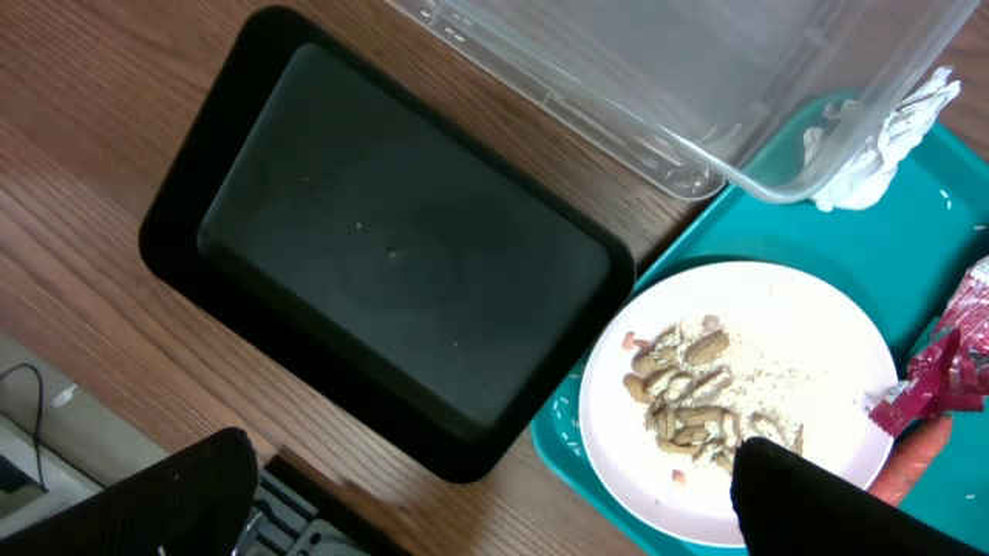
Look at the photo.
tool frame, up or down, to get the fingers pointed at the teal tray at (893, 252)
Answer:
down
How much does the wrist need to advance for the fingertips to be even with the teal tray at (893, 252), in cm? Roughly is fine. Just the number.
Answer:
21
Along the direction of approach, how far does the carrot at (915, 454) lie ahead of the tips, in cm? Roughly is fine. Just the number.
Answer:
15
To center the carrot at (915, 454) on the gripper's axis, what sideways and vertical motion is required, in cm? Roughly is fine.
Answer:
right 25, down 16
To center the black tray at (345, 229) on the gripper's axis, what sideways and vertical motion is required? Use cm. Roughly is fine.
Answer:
left 10, down 5
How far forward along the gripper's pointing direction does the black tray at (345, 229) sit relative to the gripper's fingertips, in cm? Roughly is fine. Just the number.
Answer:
25
